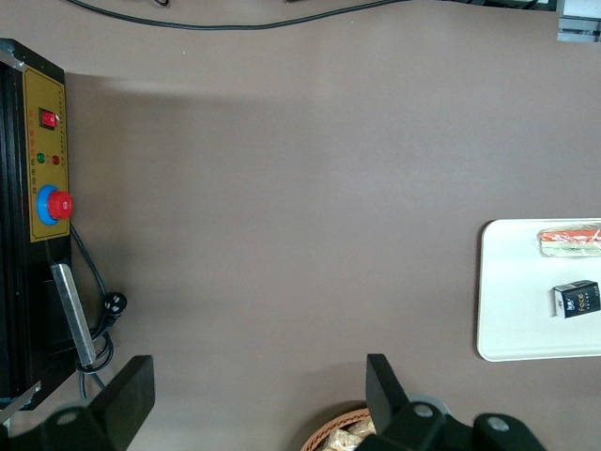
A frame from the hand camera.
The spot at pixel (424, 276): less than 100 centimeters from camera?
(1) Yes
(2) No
1
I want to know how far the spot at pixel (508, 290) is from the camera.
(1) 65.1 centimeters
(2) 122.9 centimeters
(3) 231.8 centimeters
1
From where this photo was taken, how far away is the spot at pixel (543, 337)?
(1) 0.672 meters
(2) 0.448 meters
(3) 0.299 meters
1
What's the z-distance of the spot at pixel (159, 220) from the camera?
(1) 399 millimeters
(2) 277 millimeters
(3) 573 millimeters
3
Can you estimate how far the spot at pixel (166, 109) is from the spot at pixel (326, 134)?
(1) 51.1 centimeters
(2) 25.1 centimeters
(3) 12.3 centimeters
2
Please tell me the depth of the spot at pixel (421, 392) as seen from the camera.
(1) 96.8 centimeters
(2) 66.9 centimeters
2
